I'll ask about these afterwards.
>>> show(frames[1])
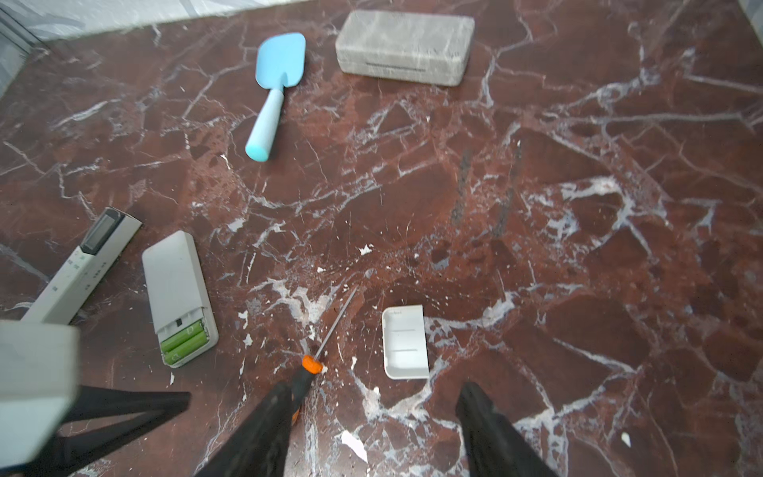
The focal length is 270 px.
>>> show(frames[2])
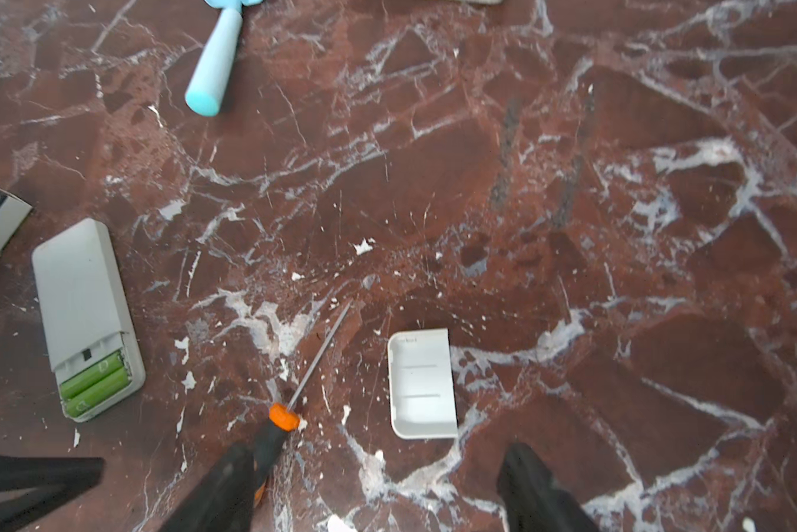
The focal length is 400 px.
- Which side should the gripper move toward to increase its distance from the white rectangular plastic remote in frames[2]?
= right
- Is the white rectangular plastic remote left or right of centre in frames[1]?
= left
